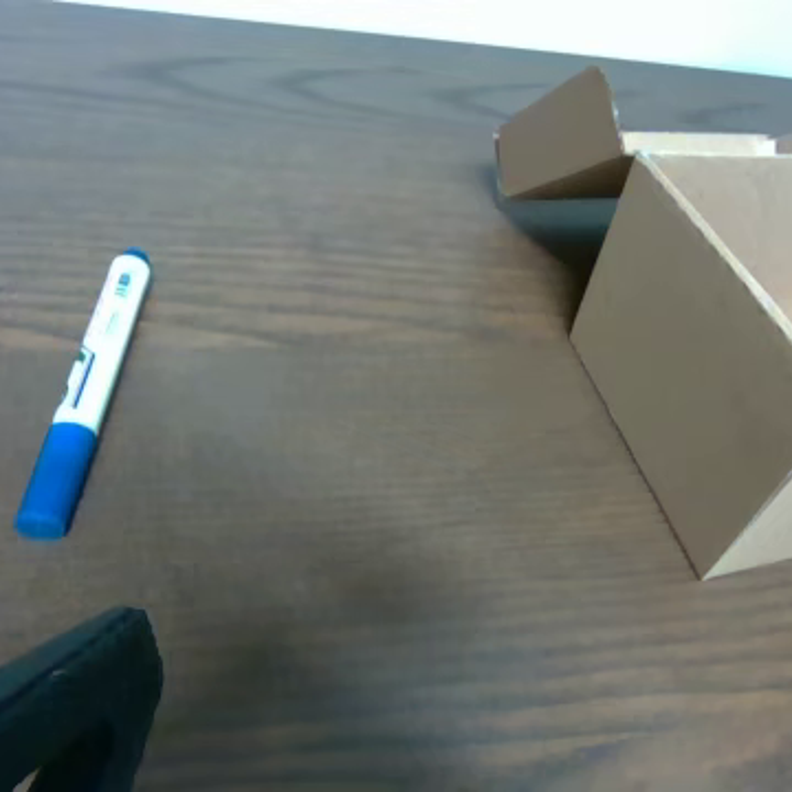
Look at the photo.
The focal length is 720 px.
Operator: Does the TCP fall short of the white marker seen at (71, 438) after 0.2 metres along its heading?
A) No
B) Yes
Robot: A)
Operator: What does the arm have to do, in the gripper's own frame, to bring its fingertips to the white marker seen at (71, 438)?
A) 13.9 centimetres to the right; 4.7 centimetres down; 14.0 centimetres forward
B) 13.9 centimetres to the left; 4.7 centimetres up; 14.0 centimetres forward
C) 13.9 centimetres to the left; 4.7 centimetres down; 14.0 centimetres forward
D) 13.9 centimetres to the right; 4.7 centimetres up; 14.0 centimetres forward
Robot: C)
